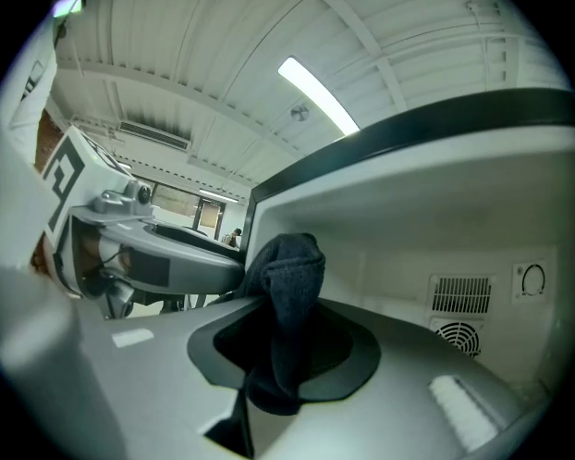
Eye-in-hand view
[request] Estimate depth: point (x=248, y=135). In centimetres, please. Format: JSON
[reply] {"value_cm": 203.1}
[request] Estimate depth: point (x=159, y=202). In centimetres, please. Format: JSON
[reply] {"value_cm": 314.2}
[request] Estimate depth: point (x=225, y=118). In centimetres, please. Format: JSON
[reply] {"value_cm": 150.0}
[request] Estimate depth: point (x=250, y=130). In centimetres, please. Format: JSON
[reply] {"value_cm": 170.5}
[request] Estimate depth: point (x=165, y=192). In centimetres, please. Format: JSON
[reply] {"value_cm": 321.8}
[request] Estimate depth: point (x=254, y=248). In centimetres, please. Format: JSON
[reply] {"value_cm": 11.7}
